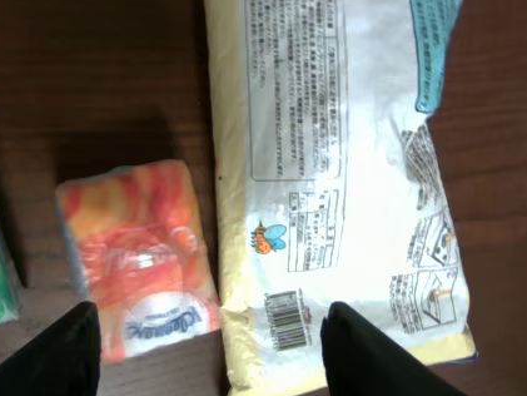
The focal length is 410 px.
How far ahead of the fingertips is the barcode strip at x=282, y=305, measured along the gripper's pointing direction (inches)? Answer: That'd be 2.7 in.
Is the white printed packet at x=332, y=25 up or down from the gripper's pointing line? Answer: Move the gripper up.
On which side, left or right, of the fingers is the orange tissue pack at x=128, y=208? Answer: Left.
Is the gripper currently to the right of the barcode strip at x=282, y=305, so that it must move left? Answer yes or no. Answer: No
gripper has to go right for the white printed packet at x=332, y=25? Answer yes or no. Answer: Yes
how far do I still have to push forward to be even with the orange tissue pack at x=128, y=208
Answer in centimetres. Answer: Roughly 6.2 cm ahead of the tips.
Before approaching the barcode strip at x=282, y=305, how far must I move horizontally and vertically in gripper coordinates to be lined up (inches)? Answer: Move 1.3 in to the right and 2.3 in down.
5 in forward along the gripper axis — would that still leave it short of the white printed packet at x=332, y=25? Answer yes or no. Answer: No
